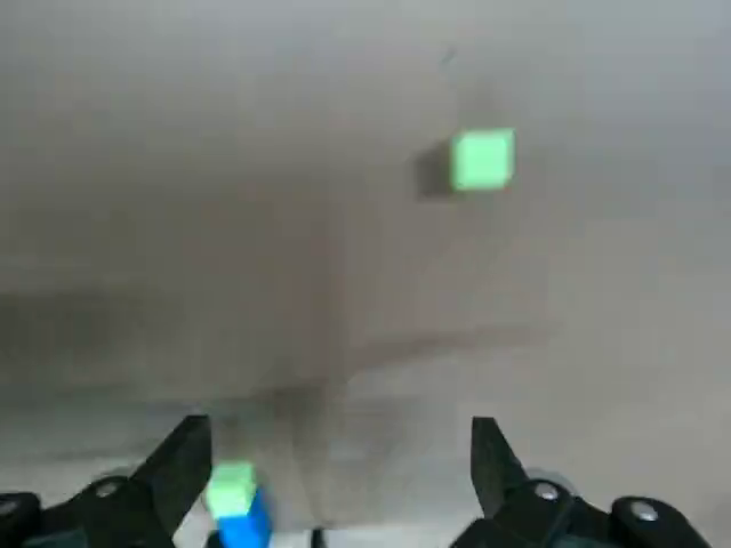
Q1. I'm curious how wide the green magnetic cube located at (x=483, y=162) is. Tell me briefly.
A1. Best guess: 2.6 cm.

